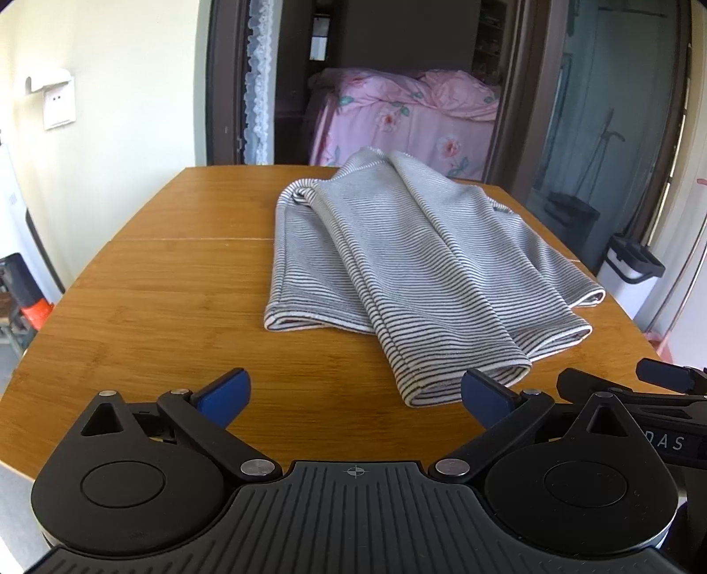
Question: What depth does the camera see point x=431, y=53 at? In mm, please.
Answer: 2589 millimeters.

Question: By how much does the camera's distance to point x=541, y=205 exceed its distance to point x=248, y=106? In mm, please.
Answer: 391 millimeters.

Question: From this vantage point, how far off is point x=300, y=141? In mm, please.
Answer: 2460 millimeters.

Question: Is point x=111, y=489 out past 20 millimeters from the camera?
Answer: Yes.

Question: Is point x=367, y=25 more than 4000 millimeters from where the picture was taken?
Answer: No.

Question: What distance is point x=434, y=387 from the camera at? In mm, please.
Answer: 203 millimeters.

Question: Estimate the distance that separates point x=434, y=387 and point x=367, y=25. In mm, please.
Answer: 3397 millimeters.

